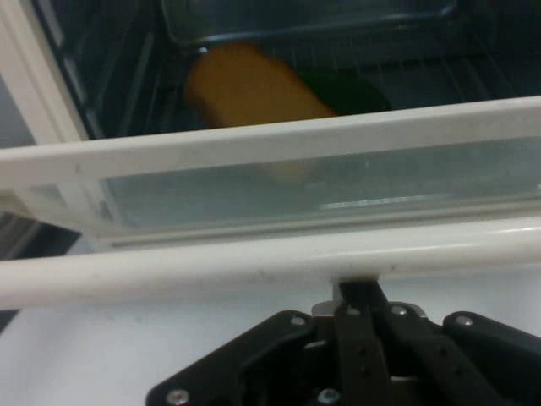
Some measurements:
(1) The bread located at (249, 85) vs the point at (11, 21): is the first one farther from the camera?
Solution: Yes.
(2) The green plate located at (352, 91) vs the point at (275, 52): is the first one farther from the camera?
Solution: No.
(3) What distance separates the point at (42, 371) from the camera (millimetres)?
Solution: 407 millimetres.
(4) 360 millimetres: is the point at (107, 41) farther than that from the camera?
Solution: Yes.
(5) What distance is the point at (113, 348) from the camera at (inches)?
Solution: 16.4 inches.
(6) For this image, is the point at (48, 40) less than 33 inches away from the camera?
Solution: Yes.
